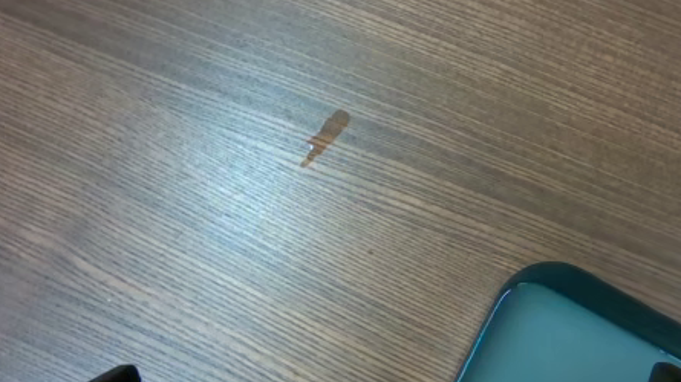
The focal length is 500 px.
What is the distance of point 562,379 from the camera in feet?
0.726

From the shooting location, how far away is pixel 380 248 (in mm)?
247

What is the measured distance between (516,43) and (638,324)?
156 mm

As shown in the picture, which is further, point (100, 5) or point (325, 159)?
point (100, 5)

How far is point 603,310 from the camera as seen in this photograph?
22.4cm

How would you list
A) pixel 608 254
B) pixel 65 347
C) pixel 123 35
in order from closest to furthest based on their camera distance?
pixel 608 254
pixel 65 347
pixel 123 35

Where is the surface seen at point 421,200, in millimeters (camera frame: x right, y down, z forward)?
(41, 5, 249)

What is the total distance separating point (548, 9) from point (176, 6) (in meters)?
0.200

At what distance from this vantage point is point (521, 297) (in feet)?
0.754

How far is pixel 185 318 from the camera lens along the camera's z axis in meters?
0.251

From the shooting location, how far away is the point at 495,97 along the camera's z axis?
25.4cm

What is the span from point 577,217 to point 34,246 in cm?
27.5

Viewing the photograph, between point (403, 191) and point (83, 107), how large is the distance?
174mm

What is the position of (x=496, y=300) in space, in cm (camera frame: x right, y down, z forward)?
(7.7, 5.4, 23.5)

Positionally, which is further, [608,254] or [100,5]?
[100,5]

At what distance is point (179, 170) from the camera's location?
266 millimetres

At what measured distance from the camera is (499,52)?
0.849 ft

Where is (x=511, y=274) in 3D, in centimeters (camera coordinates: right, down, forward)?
(8.5, 4.1, 23.7)

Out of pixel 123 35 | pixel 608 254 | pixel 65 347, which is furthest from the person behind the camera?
pixel 123 35

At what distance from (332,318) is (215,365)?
0.061 m

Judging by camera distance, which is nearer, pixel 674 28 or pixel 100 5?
pixel 674 28

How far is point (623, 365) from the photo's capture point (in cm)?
21.8

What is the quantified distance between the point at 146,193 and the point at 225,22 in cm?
10.0
